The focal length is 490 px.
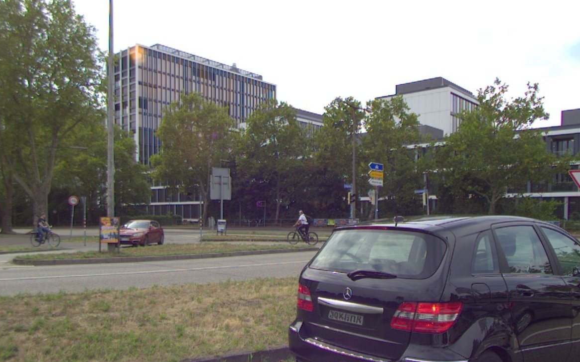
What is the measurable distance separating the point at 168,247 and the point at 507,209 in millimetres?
34283

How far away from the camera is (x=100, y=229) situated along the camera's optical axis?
55.0ft

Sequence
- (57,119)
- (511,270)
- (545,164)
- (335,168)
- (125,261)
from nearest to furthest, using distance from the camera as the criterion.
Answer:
(511,270), (125,261), (545,164), (57,119), (335,168)

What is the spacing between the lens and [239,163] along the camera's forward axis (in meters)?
56.3

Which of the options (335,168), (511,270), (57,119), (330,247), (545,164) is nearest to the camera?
(511,270)

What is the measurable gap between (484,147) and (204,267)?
3679cm

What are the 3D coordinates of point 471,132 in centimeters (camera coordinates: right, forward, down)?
(1534, 4232, -388)

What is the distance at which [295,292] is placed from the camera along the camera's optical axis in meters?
4.24

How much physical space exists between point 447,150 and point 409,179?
532cm

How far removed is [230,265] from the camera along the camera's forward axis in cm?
1314

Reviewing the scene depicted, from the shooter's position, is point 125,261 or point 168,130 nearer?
point 125,261

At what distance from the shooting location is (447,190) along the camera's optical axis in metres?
48.1

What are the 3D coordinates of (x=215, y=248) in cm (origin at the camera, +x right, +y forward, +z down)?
(-285, 1834, 247)

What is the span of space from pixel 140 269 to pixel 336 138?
1492 inches

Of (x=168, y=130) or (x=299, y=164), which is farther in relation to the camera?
(x=168, y=130)

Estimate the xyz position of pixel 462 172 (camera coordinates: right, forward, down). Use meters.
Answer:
(16.07, 46.20, -0.70)

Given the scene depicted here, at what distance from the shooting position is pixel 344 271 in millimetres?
3705

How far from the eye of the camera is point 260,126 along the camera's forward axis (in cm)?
5450

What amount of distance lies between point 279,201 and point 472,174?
21.4 meters

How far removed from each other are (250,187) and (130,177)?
90.4 ft

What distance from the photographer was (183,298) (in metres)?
6.99

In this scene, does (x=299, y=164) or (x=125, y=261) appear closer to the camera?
(x=125, y=261)

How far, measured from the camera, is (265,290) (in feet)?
26.3
